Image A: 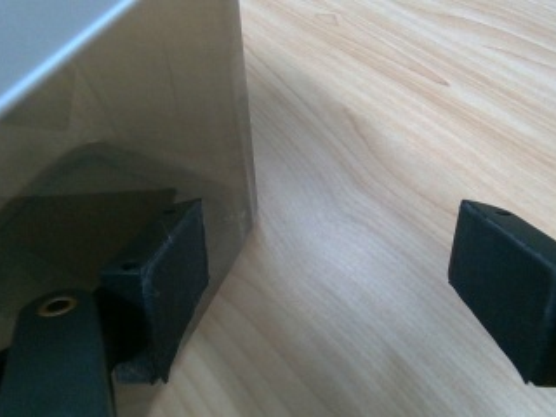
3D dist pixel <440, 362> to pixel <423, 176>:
8.5cm
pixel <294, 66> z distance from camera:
23.5cm
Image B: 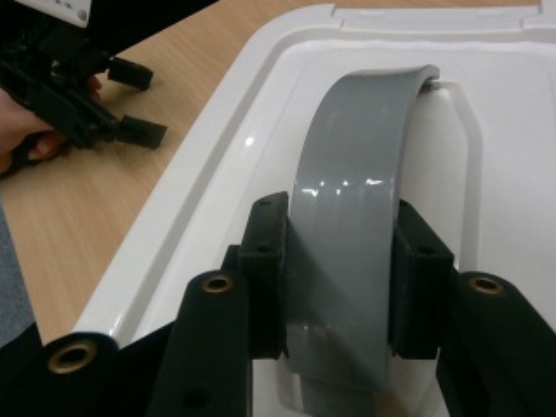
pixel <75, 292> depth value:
28.1cm
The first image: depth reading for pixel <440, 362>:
13.1cm
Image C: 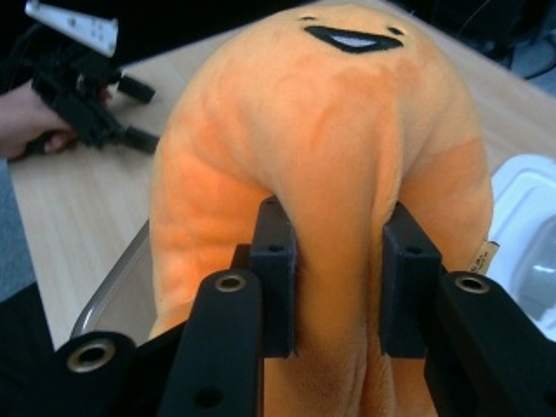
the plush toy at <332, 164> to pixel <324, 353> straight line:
4.6cm
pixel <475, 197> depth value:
12.7cm
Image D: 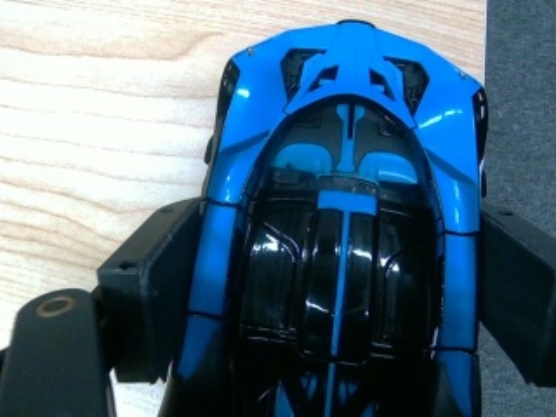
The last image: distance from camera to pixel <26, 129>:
12.1cm
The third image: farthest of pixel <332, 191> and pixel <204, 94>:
Pixel <204, 94>
